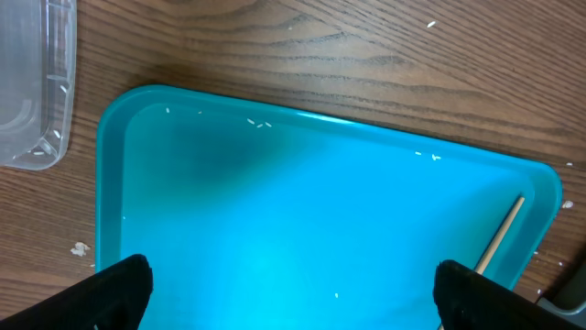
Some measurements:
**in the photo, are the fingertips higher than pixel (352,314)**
Yes.

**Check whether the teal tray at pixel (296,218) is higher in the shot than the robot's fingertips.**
Yes.

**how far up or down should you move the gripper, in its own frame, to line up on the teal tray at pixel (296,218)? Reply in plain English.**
Go 9 cm down.

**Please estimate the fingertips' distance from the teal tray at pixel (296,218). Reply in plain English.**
Estimated at 18 cm.

